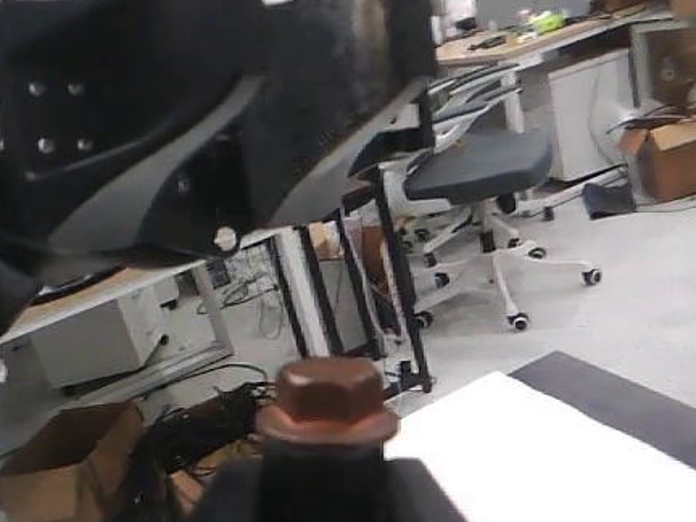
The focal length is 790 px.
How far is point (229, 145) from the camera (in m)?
0.200
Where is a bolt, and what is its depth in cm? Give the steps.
Pixel: (327, 397)
Endpoints: (327, 444), (329, 359)
Size in pixels = √((329 − 327)² + (444 − 359)²) = 85 px
Actual size ≈ 1.2 cm
Depth = focal length × actual size ÷ size in pixels = 790 × 1.2 ÷ 85 = 11.2 cm
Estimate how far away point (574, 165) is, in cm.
345.3
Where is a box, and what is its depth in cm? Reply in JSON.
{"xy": [58, 485], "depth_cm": 196.6}
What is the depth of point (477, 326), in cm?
257.8
